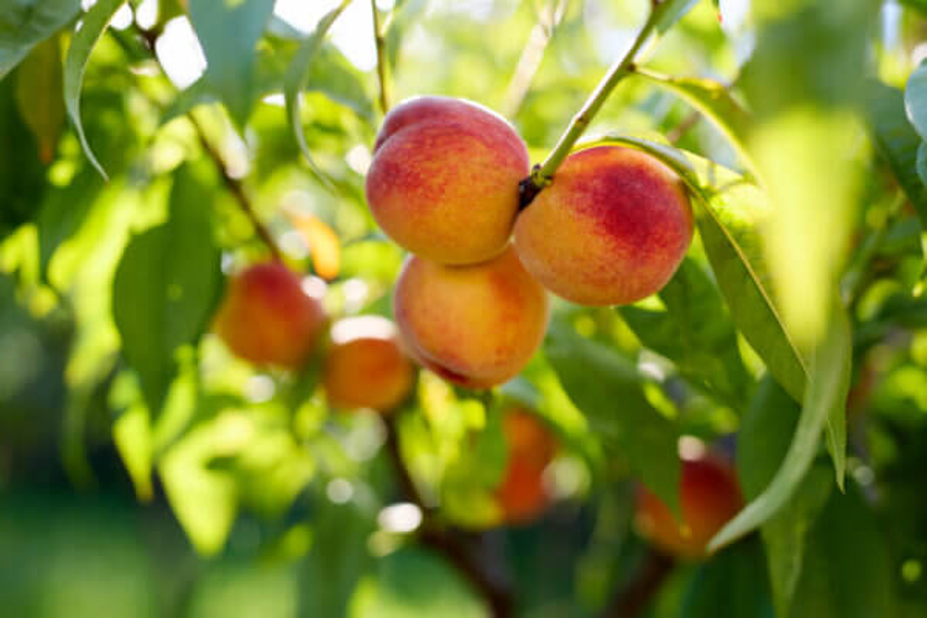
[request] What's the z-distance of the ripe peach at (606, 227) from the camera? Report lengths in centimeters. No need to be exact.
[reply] That's 49 centimeters.
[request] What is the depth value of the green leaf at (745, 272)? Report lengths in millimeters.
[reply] It's roughly 482 millimeters from the lens.
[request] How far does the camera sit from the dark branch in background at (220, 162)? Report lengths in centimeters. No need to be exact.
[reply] Somewhere near 71 centimeters.
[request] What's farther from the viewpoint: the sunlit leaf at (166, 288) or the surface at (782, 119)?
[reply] The sunlit leaf at (166, 288) lies farther out.
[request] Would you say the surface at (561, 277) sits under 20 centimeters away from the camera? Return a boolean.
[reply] false
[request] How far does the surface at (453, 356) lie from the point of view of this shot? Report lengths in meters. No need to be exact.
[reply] Close to 0.56 meters.
